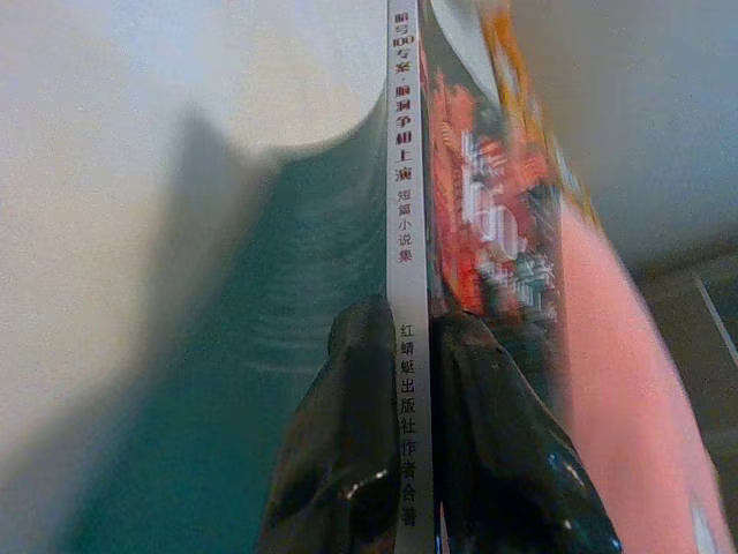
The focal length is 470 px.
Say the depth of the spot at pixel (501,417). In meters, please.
0.063 meters

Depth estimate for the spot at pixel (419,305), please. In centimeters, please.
8.6 centimeters

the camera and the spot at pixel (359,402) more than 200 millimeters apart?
No

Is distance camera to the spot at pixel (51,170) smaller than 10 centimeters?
No

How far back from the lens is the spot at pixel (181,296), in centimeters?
15.1 centimeters

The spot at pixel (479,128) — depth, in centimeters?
16.5 centimeters

